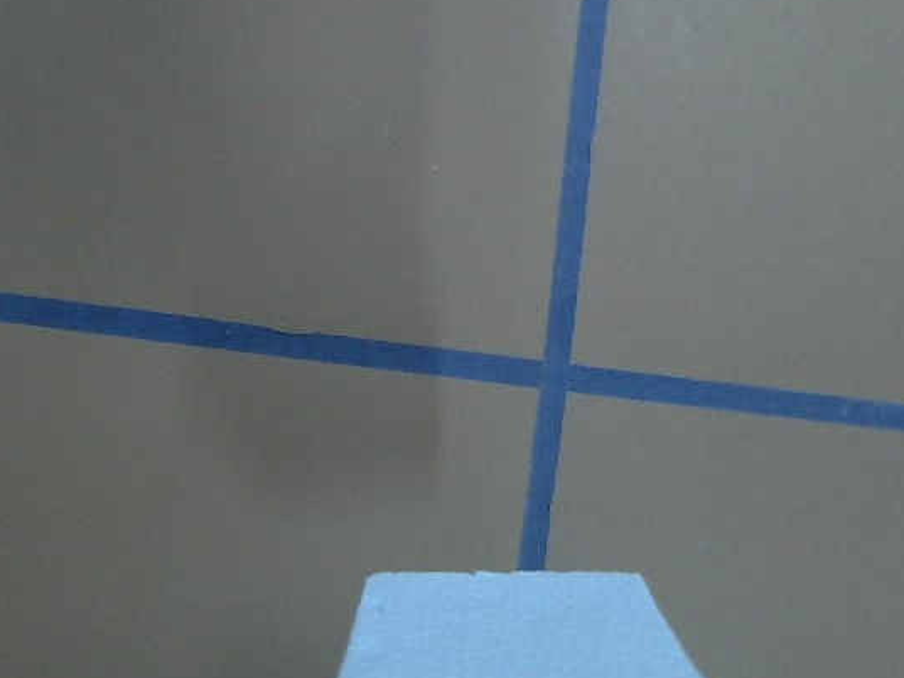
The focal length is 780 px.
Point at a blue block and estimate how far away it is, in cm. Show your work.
Pixel: (596, 670)
Edge pixels: (349, 644), (677, 644)
Span in pixels = 677 − 349 = 328 px
True span ≈ 5.4 cm
Distance from the camera = focal length × true span / span in pixels = 780 × 5.4 / 328 = 12.8 cm
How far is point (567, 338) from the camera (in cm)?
25.3
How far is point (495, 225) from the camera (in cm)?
25.2
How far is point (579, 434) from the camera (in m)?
0.25
